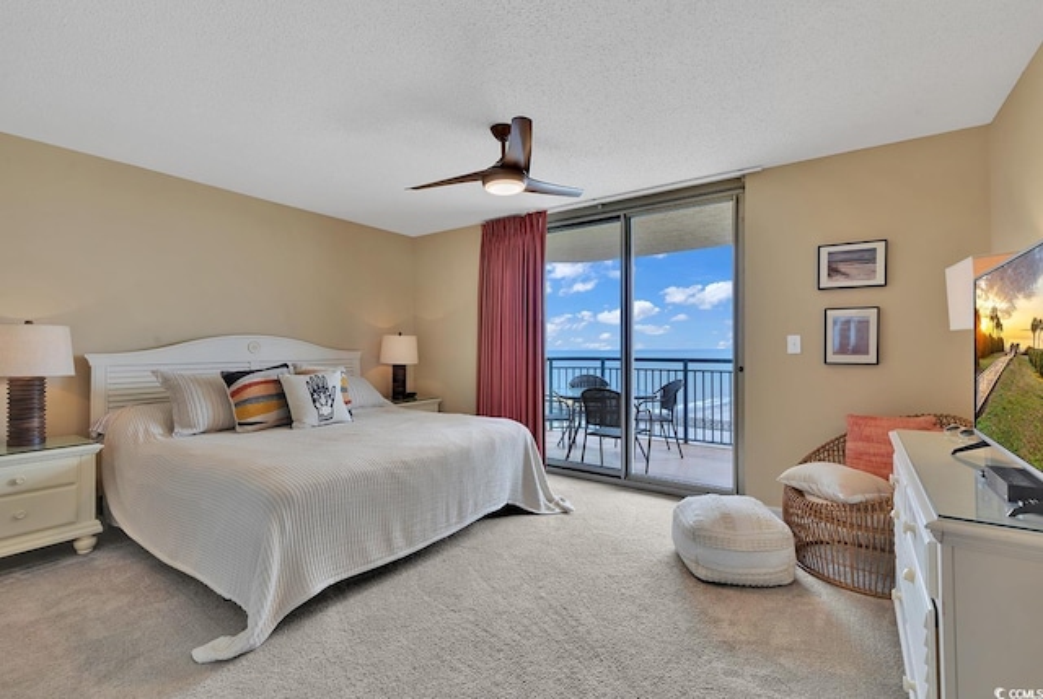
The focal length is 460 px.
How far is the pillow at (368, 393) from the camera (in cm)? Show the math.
Opposite edges: (351, 402), (391, 402)
True size ≈ 34.7 cm
Size in pixels = 391 - 351 = 40 px
Depth = focal length · true size / size in pixels = 460 · 34.7 / 40 = 399.1 cm
